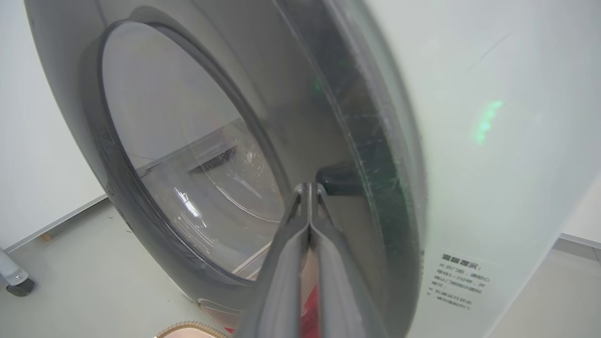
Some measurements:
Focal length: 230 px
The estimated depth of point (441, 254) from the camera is 0.137 metres.
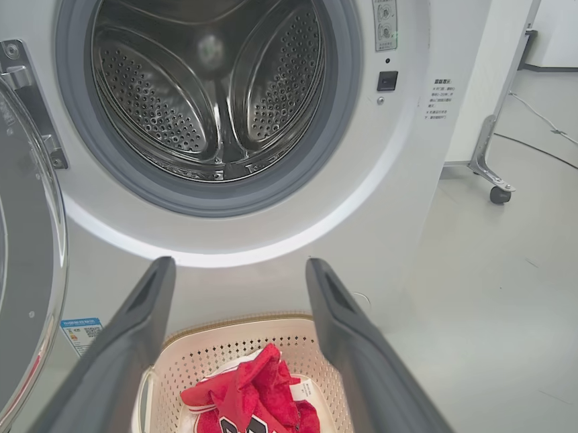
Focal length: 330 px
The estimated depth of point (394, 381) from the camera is 0.063 metres.
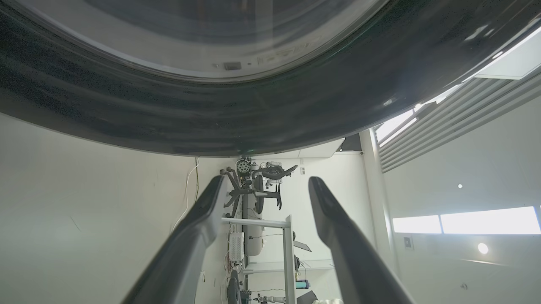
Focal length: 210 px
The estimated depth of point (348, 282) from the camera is 0.056 metres.
